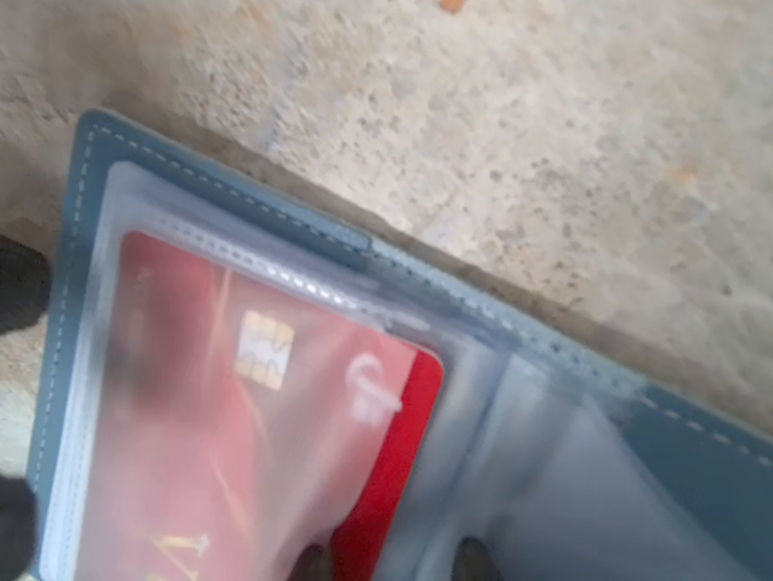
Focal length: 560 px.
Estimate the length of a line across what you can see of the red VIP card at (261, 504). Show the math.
Actual span ≈ 5.6 cm
Edge pixels: (92, 443), (380, 548)
Span in the image = √((380 − 92)² + (548 − 443)²) = 307 px
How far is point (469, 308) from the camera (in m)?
0.085
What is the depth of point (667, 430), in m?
0.079
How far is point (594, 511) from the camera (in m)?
0.084
